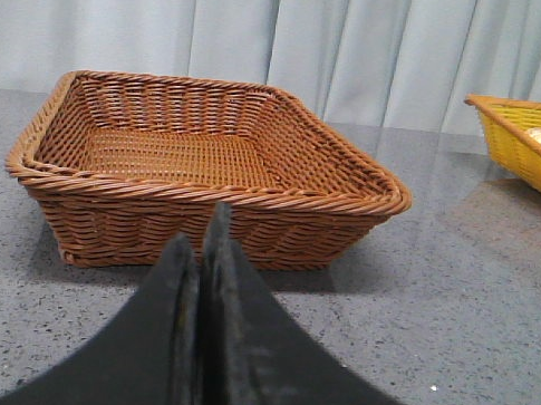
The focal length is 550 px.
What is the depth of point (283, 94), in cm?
59.6
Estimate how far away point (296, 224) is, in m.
0.316
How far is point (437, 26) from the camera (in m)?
0.792
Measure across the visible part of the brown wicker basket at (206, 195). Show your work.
Actual span ≈ 24.1 cm
Edge pixels: (5, 167), (391, 173)
Span in the image = √((391 - 5)² + (173 - 167)²) = 386 px
